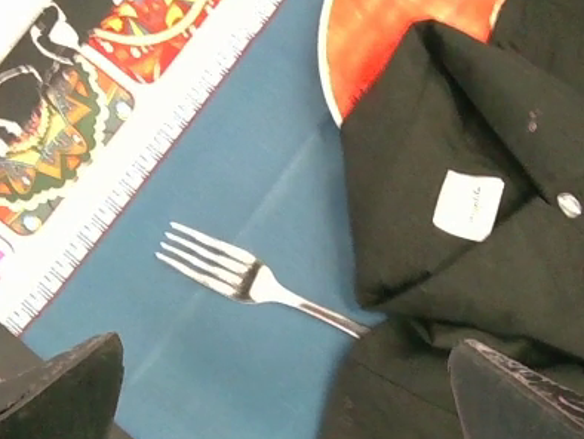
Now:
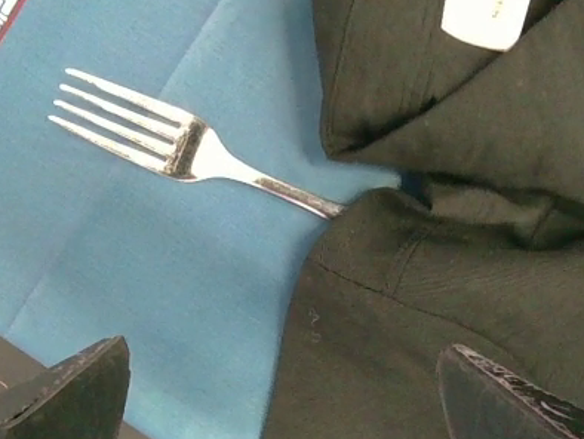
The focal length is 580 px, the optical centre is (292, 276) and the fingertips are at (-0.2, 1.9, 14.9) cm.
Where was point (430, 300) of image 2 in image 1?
[437, 395]
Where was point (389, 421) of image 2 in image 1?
out of view
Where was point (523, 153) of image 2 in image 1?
[496, 311]
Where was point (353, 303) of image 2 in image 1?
[380, 394]
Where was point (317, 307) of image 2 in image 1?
[352, 396]
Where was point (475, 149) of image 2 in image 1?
[460, 307]
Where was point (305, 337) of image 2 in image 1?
[340, 421]
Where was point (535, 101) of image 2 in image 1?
[503, 276]
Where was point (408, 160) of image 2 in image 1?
[414, 312]
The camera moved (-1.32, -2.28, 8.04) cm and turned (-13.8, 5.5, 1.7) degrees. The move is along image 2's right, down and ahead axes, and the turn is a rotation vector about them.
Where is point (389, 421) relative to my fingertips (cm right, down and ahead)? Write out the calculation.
In image 1: out of view, so can't triangulate
Depth by eye ≈ 23.3 cm
Right of the camera = (x − centre x) × depth / focal length = (389 − 292) × 23.3 / 580 = 3.9 cm
Down from the camera = (y − centre y) × depth / focal length = (421 − 276) × 23.3 / 580 = 5.8 cm
From the fingertips = (right, down, depth) − fingertips = (3.9, 5.8, 23.3) − (-0.2, 1.9, 14.9) = (4.1, 3.9, 8.4) cm
Between the fingers? no
